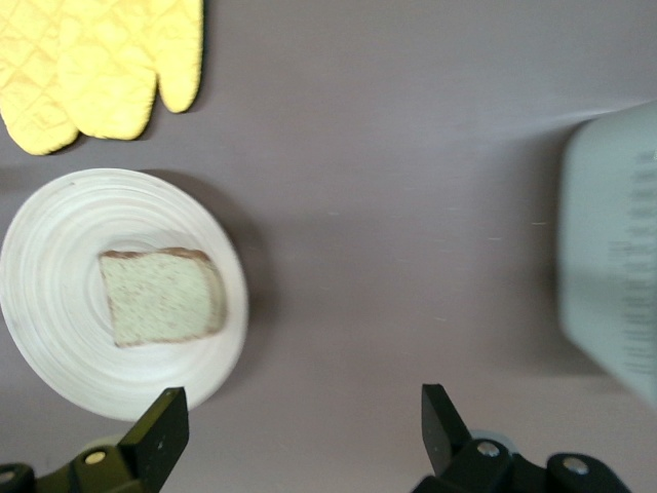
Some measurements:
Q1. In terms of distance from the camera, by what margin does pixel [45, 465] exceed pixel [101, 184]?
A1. 12.6 cm

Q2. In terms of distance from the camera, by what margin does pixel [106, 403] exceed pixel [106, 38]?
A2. 7.7 cm

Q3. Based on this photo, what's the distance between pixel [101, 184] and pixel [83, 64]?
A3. 13.3 cm

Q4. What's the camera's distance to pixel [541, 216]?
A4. 42.6 cm

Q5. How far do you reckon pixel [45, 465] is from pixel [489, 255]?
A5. 66.8 cm

